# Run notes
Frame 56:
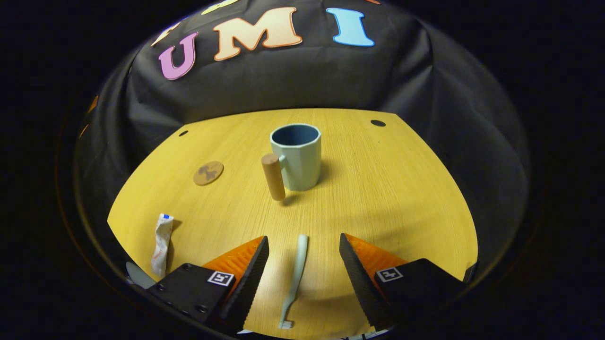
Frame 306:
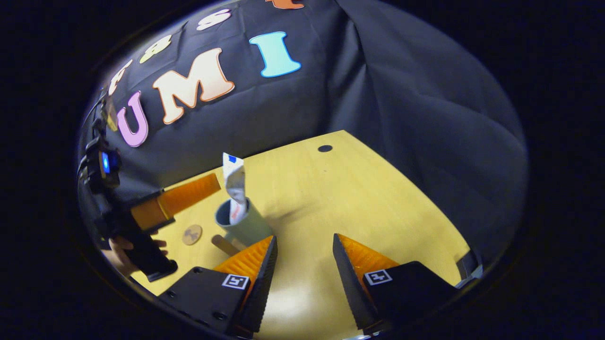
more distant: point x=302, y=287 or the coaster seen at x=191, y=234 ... The coaster seen at x=191, y=234
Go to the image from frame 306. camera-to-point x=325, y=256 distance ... 8.8 inches
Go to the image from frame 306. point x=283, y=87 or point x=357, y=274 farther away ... Point x=283, y=87
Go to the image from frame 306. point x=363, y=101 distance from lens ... 24.5 inches
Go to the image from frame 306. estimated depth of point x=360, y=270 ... 3.1 inches
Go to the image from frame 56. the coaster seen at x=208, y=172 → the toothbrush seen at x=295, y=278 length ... 11.9 inches
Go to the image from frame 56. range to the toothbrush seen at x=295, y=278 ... 5.7 inches
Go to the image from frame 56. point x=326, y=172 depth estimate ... 11.4 inches
